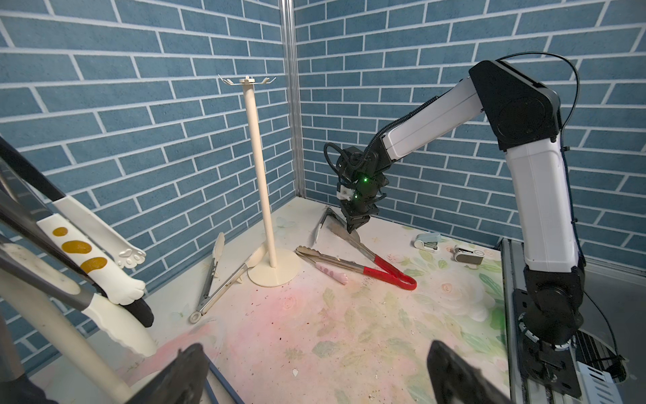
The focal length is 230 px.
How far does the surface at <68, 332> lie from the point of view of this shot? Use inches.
Roughly 8.9 in.
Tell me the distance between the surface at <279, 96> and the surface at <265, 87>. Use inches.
Roughly 2.7 in.
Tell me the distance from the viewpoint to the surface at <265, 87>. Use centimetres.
Roughly 73.4 cm.
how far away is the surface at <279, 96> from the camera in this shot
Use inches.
Roughly 31.2 in.
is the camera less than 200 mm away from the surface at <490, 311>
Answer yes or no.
No.
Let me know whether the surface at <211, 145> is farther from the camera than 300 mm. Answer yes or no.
Yes.
